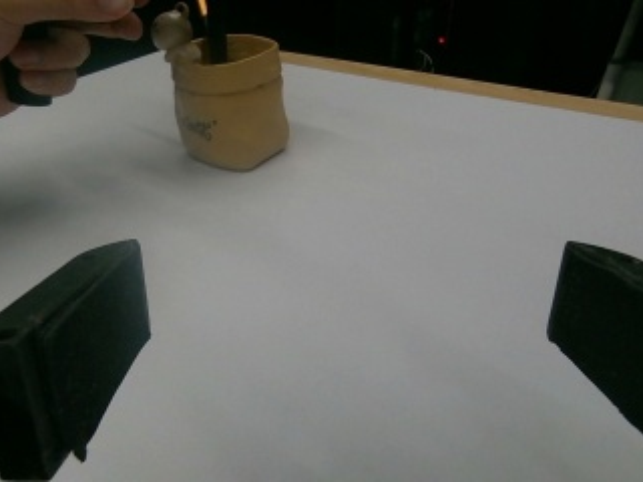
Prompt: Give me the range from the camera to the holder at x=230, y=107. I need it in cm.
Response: Roughly 28.4 centimetres.

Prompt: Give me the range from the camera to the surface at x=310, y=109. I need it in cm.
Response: Roughly 40.3 centimetres.

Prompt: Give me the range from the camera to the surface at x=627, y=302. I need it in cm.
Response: Roughly 7.6 centimetres.

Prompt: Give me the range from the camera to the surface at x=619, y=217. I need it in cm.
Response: Roughly 24.7 centimetres.

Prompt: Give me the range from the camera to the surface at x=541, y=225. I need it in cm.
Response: Roughly 24.4 centimetres.

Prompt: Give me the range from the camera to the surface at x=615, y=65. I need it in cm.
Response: Roughly 138.0 centimetres.

